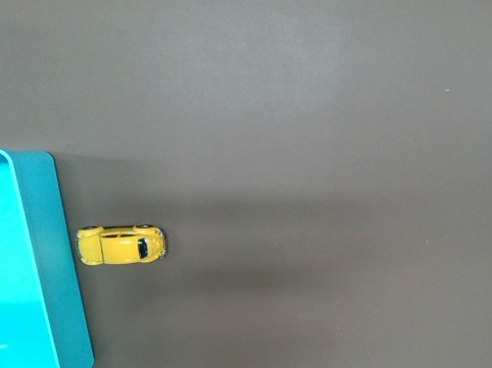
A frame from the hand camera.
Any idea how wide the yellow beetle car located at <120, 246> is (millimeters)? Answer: 46 millimeters
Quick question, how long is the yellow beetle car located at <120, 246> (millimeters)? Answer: 108 millimeters
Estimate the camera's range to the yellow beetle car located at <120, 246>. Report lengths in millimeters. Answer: 484 millimeters
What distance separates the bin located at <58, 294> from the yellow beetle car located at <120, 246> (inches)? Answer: 3.5 inches
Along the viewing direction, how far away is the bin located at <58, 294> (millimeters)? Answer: 463 millimeters
